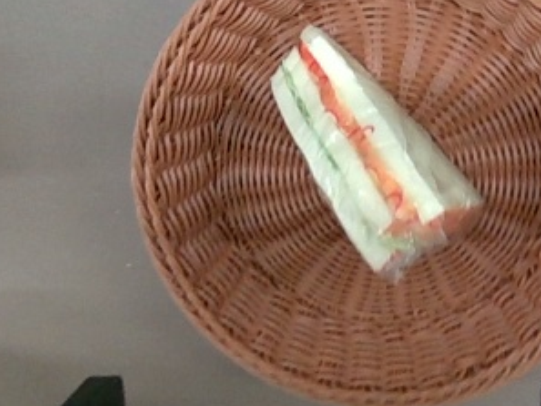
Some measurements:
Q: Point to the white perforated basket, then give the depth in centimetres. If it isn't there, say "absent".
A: absent
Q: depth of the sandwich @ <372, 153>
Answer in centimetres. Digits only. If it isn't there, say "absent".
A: 34.9
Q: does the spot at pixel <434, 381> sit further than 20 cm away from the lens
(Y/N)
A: Y.
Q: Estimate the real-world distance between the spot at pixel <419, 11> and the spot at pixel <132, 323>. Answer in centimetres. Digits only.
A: 29.3
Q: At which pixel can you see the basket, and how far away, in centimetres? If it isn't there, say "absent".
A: <195, 173>, 45.5 cm
